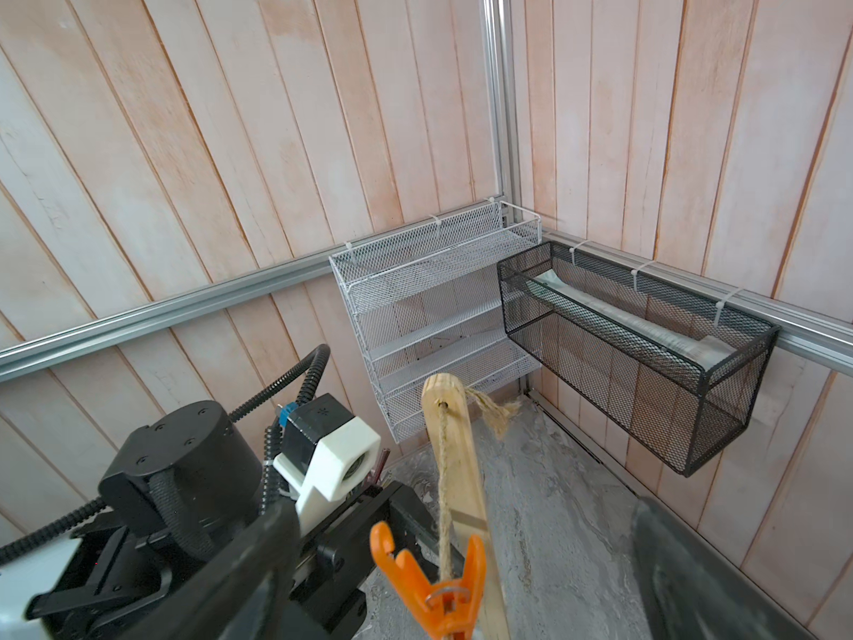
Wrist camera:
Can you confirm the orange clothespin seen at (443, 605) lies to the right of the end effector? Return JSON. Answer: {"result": false}
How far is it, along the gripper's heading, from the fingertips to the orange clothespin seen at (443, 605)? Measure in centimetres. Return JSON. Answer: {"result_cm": 1.5}
